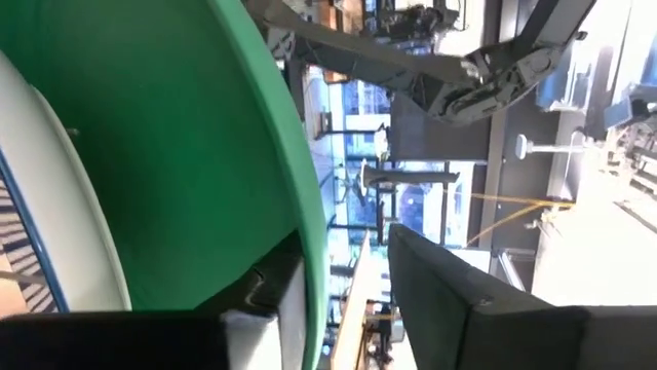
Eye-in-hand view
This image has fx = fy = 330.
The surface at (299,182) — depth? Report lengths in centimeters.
8.8 cm

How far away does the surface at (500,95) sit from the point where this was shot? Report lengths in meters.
0.367 m

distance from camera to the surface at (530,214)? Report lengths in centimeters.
402.1 cm

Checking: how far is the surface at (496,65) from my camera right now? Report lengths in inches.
15.2 in

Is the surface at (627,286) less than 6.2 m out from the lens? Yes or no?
Yes

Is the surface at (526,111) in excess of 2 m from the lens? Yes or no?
Yes

